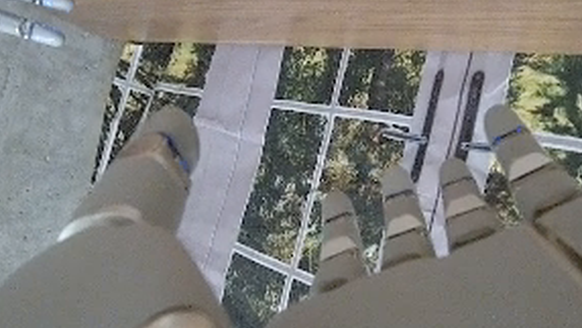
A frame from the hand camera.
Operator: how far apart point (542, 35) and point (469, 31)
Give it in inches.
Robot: 2.7 in
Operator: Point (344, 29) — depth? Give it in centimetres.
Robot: 53.4 cm
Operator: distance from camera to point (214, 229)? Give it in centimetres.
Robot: 70.5 cm
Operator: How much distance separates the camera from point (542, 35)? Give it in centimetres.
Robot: 40.0 cm
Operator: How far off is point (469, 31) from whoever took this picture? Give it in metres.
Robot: 0.438 m
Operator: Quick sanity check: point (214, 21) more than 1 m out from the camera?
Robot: no
